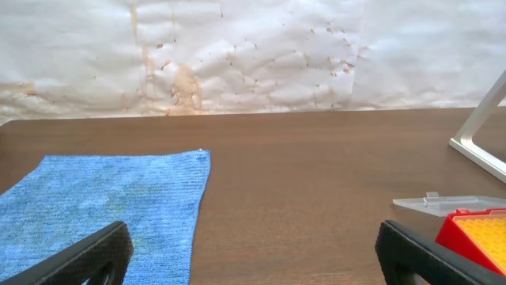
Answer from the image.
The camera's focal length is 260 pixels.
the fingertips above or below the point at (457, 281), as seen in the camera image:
Above
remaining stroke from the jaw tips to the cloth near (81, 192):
0.21 metres
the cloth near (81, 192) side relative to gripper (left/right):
Left
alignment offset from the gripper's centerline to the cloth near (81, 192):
0.26 metres to the left and 0.16 metres down
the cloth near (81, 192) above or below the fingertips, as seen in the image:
Above
